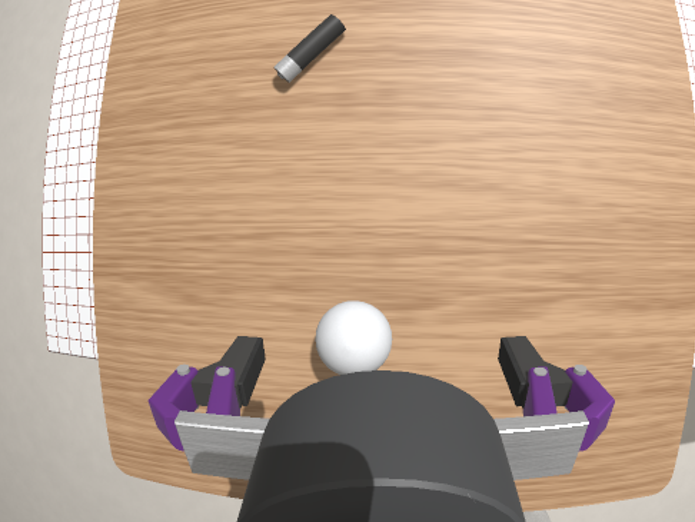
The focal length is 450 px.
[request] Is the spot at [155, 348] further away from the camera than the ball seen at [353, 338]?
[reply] Yes
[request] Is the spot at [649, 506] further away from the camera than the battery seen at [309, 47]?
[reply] Yes
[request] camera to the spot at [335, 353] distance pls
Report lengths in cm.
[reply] 23.1
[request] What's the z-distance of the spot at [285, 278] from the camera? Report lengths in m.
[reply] 0.275
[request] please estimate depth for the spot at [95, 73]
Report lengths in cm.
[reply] 29.5
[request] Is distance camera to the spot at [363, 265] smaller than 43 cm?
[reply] Yes
